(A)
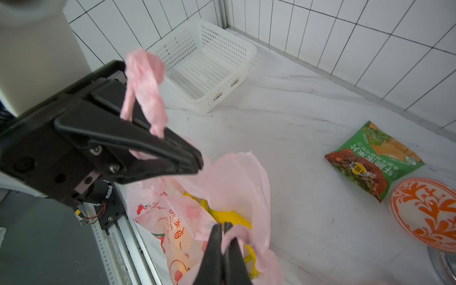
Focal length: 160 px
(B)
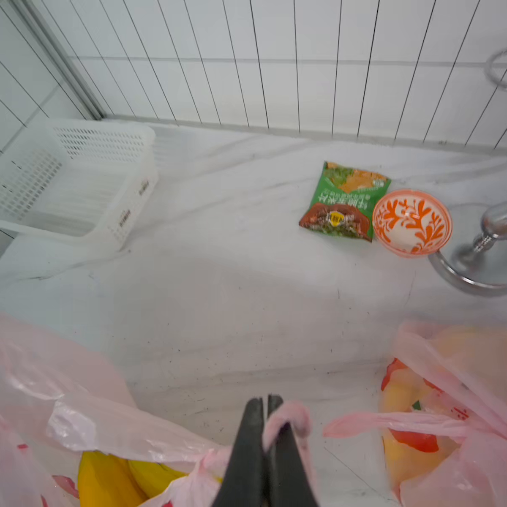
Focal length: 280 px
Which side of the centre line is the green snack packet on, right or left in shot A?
right

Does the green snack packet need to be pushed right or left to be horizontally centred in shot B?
left

